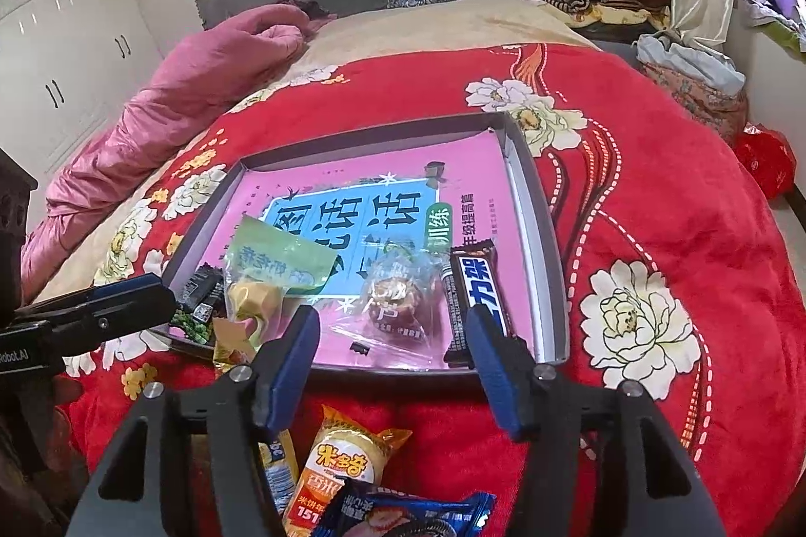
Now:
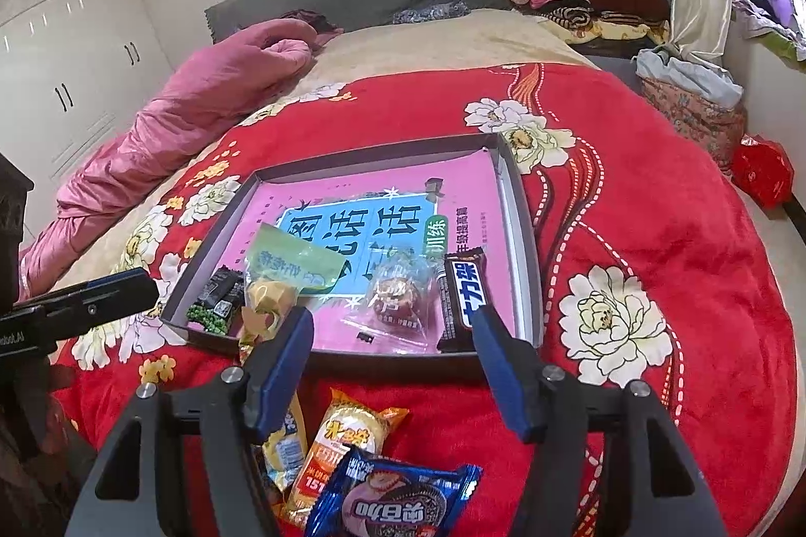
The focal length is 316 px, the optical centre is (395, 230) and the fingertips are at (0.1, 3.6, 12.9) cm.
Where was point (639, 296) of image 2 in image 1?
[662, 293]
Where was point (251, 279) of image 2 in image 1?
[232, 279]
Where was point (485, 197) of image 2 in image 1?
[493, 182]
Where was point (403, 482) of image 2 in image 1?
[407, 518]
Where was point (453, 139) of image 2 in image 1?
[455, 119]
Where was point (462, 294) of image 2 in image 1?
[472, 296]
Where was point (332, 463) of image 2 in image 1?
[326, 492]
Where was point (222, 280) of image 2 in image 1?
[202, 280]
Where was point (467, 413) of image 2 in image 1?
[478, 434]
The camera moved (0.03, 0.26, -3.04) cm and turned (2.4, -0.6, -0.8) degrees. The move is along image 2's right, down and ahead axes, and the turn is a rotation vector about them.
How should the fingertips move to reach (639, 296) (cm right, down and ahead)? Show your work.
Same point in image 1: (662, 293)
Lens distortion: too large to triangulate
Depth by eye ≈ 17.7 cm
Right of the camera ≈ 17.9 cm
Down from the camera ≈ 4.9 cm
Offset = (right, down, depth) - fingertips = (17.9, 4.9, 17.7) - (0.1, 3.6, 12.9) = (17.8, 1.3, 4.8) cm
Would closing now pinch that exact spot? no
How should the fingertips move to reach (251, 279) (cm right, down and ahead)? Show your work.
Same point in image 1: (232, 279)
Lens distortion: too large to triangulate
Depth by eye ≈ 22.5 cm
Right of the camera ≈ -11.1 cm
Down from the camera ≈ 3.8 cm
Offset = (right, down, depth) - fingertips = (-11.1, 3.8, 22.5) - (0.1, 3.6, 12.9) = (-11.2, 0.2, 9.6) cm
Would closing now pinch that exact spot? no
